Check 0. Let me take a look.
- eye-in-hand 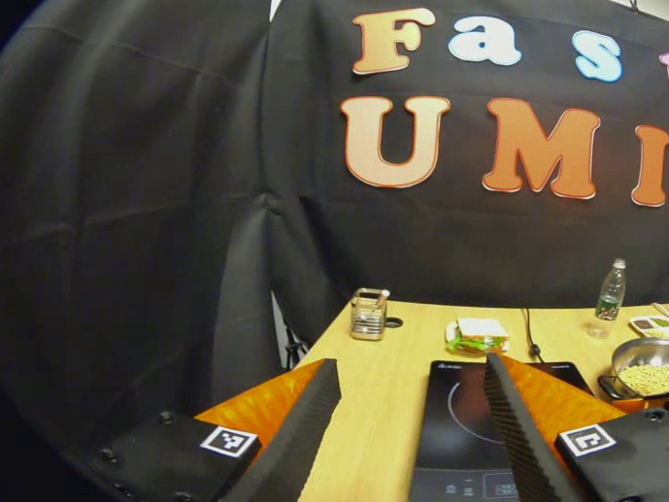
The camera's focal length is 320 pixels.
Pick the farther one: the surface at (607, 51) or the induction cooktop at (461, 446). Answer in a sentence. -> The more distant is the surface at (607, 51).
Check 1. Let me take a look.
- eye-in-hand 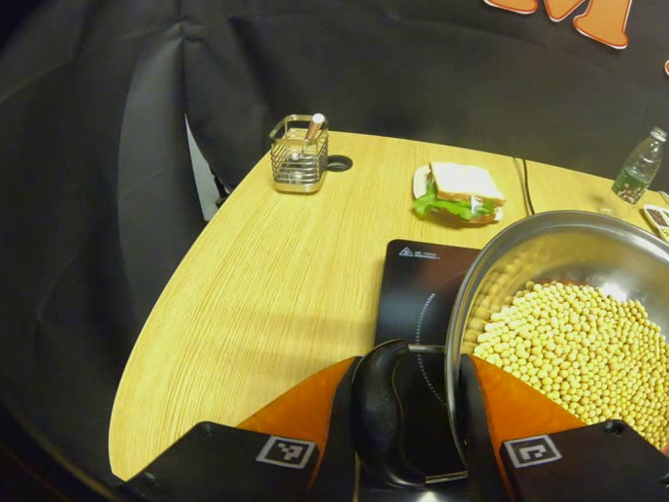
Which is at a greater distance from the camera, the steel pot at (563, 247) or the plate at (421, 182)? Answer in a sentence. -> The plate, it's more distant.
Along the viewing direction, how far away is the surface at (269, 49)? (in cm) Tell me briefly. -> Roughly 55.5 cm.
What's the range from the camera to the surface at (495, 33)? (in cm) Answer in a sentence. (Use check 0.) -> It's roughly 65.3 cm from the lens.
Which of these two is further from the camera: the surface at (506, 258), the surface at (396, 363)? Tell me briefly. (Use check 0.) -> Probably the surface at (506, 258).
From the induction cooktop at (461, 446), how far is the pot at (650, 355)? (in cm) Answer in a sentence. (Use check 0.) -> I'd say 48.0 cm.
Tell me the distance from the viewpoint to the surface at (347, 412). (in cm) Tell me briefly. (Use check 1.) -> Close to 8.8 cm.
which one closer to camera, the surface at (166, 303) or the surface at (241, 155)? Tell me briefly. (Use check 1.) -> The surface at (166, 303), I think.
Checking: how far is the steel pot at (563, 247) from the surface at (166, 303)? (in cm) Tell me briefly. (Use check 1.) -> Best guess: 37.6 cm.
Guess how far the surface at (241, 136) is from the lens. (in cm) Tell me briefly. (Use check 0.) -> Around 87.3 cm.
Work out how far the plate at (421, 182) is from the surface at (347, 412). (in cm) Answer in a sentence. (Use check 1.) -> I get 43.1 cm.
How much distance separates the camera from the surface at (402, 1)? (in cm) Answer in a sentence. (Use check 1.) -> It's roughly 40.4 cm from the lens.
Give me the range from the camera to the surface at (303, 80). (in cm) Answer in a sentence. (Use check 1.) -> The depth is 59.8 cm.
